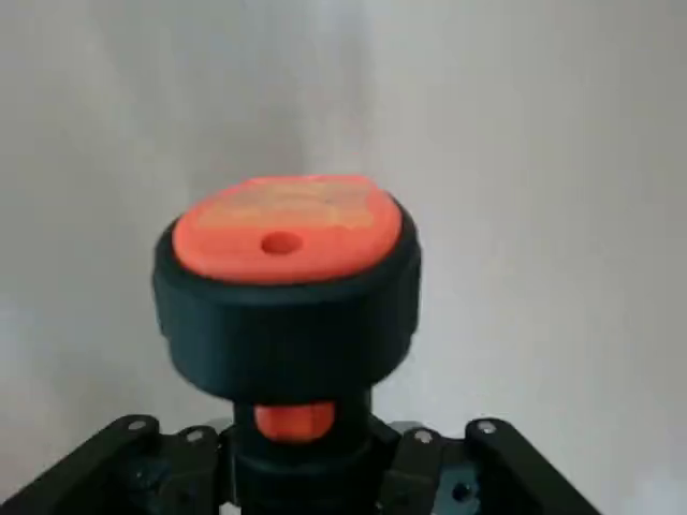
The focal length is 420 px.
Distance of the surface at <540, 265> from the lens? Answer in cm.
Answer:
27.9 cm.
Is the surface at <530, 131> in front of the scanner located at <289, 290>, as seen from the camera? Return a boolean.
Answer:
False
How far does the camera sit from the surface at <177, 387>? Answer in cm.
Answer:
30.2 cm.
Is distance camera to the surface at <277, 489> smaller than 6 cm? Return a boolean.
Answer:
False
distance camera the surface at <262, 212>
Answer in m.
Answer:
0.085 m.
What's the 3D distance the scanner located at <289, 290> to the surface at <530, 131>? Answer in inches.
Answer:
8.9 in.
